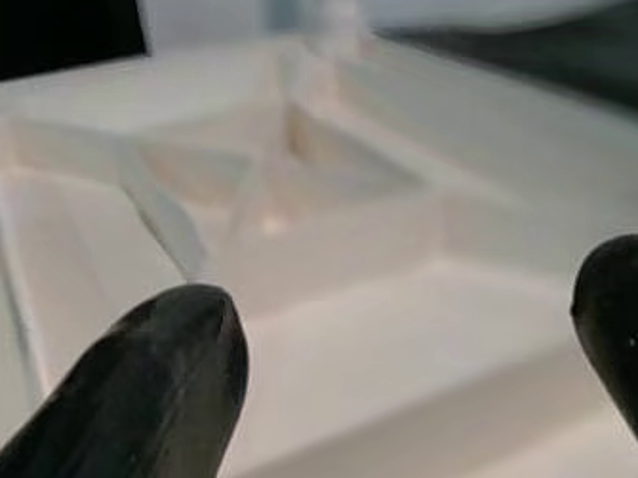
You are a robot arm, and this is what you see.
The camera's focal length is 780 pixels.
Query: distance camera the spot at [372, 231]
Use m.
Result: Around 0.335 metres.
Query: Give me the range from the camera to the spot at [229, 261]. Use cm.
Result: Around 31.8 centimetres.
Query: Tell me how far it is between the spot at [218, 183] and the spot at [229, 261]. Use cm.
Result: Around 9.8 centimetres.
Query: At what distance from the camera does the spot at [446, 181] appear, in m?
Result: Around 0.389 metres.
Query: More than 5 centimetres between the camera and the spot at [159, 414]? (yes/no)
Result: Yes.
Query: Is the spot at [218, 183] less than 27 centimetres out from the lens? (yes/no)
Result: No.
